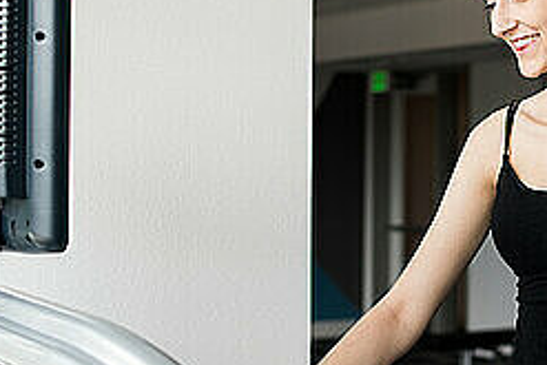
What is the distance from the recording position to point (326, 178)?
11086mm

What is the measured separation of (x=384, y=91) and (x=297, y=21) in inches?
359

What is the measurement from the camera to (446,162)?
10388 mm

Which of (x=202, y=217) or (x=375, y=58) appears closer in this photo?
(x=202, y=217)

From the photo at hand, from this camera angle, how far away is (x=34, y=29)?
0.95m

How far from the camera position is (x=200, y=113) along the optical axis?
1.83 meters

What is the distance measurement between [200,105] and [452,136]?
28.7 ft

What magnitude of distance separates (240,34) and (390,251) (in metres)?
9.30

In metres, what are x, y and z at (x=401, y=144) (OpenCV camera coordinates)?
(1.11, -0.33, 11.10)

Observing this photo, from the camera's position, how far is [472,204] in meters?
1.67

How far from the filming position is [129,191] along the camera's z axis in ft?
5.82

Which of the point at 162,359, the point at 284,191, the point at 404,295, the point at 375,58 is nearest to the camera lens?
the point at 162,359

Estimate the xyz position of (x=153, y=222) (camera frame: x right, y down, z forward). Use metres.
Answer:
(-0.16, 0.06, 1.79)

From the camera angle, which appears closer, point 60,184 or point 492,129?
point 60,184

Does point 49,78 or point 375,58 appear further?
point 375,58

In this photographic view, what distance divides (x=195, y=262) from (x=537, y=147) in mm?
526

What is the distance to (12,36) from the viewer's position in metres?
0.96

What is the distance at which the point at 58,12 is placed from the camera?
0.95m

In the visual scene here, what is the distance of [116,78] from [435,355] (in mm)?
7868

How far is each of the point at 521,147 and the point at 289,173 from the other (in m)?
0.43

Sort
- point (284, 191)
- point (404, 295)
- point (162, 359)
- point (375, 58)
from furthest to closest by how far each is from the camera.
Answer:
point (375, 58)
point (284, 191)
point (404, 295)
point (162, 359)

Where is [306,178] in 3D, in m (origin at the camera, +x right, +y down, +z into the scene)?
(0.05, -0.01, 1.95)

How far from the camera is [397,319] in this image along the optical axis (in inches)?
63.7
